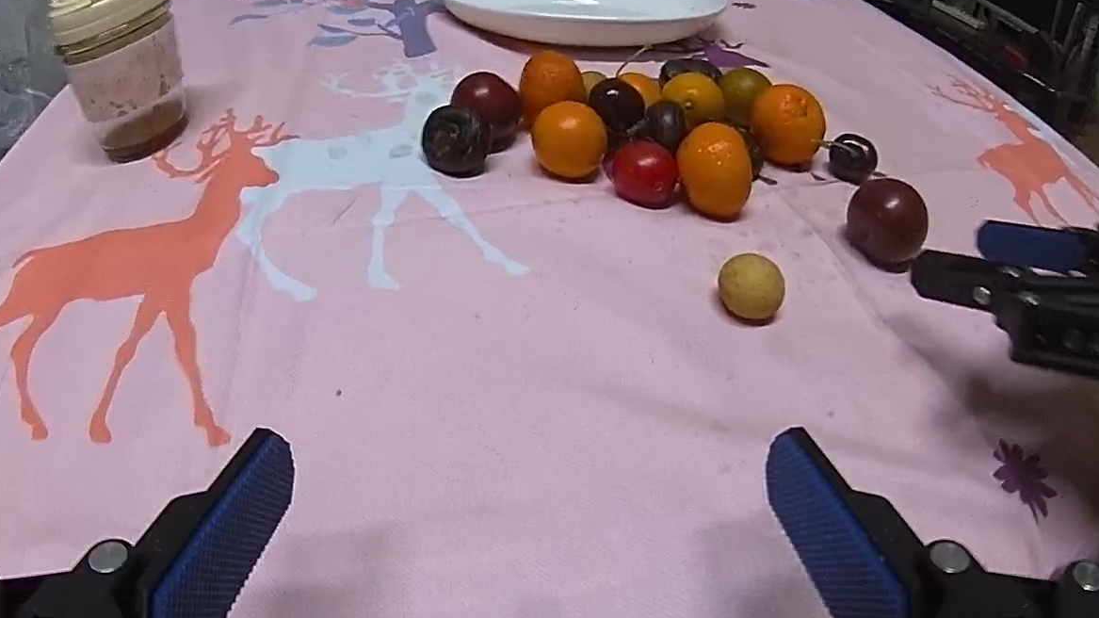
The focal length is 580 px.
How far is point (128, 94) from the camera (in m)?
0.28
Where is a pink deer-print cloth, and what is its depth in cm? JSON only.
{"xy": [443, 371], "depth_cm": 19.4}
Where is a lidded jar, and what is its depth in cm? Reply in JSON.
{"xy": [118, 70], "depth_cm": 26.3}
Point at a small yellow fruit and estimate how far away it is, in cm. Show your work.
Position in the image: (751, 289)
Endpoints: (750, 252), (750, 324)
Size in the image = 324 - 252 = 72 px
Physical size ~ 2.7 cm
Distance from the camera = focal length * physical size / size in the image = 580 * 2.7 / 72 = 21.8 cm
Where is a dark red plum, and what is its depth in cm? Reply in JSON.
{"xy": [887, 223], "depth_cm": 22.3}
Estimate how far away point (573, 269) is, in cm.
23.2
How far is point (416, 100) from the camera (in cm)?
34.7
